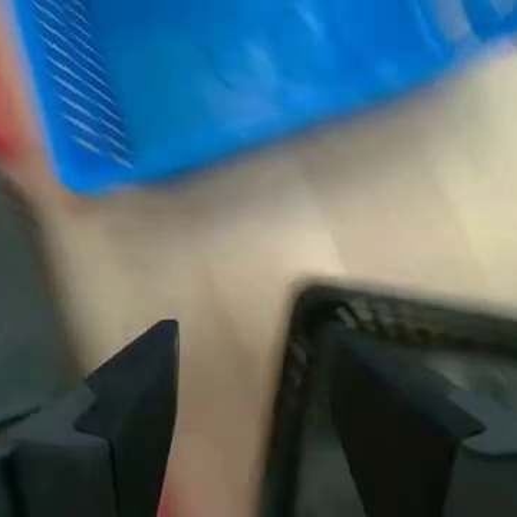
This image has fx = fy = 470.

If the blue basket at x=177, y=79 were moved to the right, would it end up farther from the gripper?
No.
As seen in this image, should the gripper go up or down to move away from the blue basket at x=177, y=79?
Down.
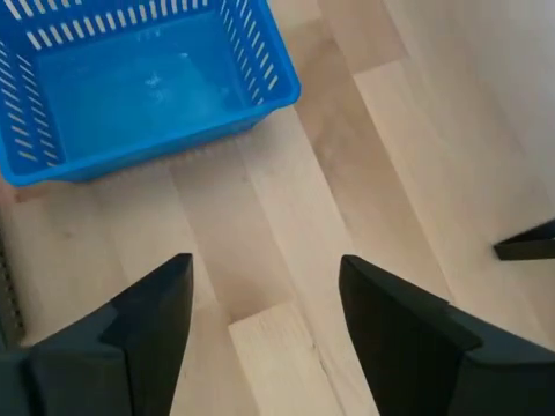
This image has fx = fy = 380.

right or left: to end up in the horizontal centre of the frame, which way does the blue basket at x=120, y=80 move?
Right.
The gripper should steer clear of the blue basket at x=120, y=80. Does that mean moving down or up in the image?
Down.
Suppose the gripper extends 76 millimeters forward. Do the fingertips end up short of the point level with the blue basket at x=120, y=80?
Yes.
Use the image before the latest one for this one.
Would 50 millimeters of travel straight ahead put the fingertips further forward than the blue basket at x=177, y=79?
No.
